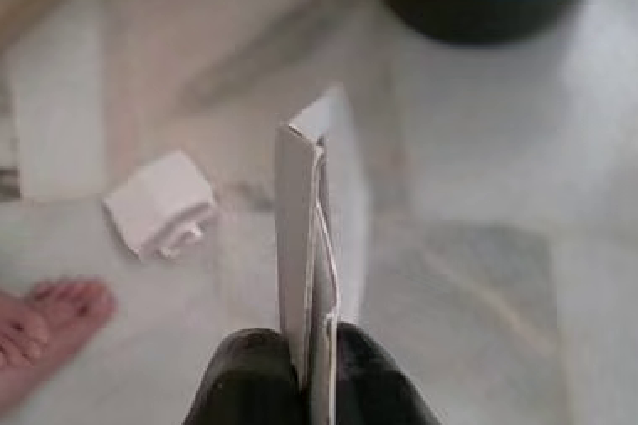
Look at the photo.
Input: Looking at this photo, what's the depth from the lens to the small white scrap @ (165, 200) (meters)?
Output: 0.701 meters
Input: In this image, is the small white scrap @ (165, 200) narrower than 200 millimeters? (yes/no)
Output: yes
